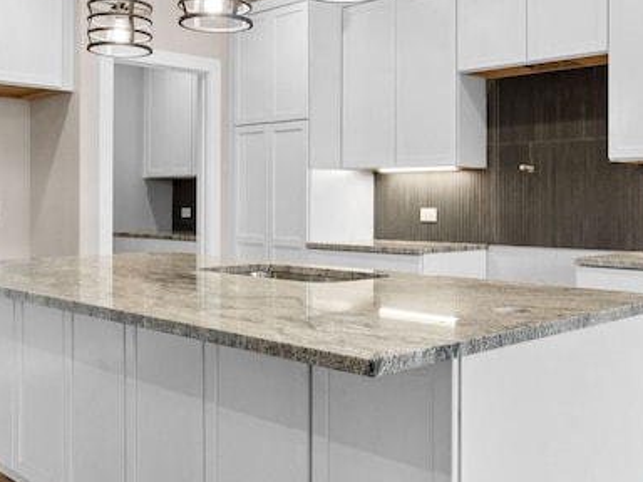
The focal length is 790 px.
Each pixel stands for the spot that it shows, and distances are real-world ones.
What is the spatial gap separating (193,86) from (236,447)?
4.70m

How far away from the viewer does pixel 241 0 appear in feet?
8.64

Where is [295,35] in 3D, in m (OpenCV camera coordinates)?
(-0.17, -1.31, 5.03)

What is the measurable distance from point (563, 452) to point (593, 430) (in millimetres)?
156

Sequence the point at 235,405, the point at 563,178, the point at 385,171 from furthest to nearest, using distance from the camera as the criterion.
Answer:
the point at 385,171 → the point at 563,178 → the point at 235,405

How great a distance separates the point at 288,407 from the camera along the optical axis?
190cm

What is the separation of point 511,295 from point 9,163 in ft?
13.4

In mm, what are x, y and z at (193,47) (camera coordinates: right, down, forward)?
(-870, -1316, 5361)

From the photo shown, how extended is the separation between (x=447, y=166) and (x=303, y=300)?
262cm

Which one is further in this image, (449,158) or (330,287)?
(449,158)

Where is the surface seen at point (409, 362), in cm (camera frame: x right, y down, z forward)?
(16, 22, 140)

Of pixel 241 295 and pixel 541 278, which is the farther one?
pixel 541 278

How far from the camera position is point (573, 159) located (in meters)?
4.23

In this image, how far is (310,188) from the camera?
4986mm

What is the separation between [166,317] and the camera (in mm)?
1837

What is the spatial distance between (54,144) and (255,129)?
4.27 ft

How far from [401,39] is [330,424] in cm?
336

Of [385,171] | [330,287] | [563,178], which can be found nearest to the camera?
[330,287]

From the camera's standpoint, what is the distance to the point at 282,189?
5187 mm

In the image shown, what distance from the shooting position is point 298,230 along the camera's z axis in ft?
16.6

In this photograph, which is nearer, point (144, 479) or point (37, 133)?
point (144, 479)

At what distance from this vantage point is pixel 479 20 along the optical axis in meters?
4.21

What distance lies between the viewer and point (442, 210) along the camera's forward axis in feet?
16.2
